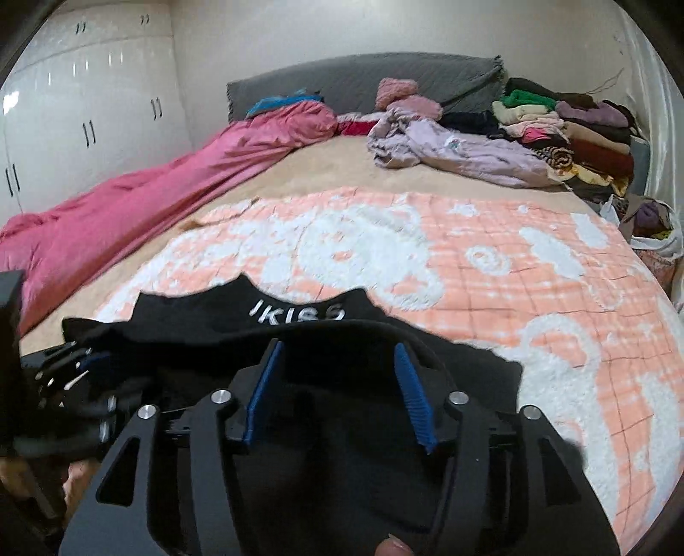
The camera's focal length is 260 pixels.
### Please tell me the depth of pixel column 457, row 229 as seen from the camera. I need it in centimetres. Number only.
37

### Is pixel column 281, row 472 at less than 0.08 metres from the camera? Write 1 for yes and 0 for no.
0

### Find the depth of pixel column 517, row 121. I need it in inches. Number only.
40

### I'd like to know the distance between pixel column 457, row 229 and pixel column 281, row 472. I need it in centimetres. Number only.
38

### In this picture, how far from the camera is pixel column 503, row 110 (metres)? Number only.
1.17

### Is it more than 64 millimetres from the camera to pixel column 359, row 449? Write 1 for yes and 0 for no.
1

